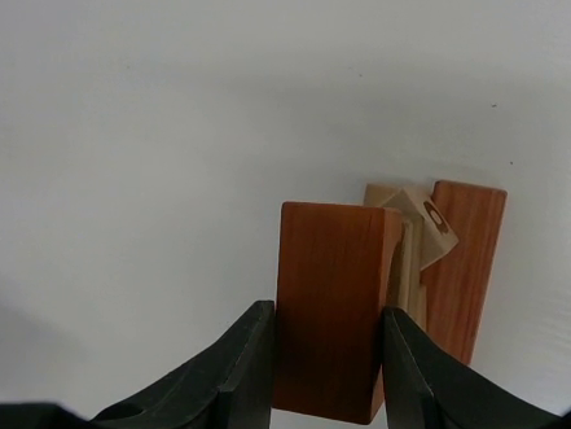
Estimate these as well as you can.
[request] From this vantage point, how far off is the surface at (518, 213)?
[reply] 0.210 metres
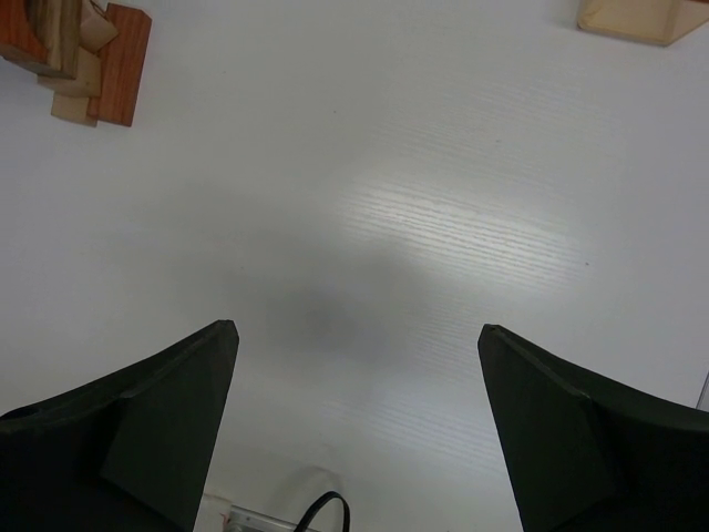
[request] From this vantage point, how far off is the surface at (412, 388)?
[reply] 0.359 metres
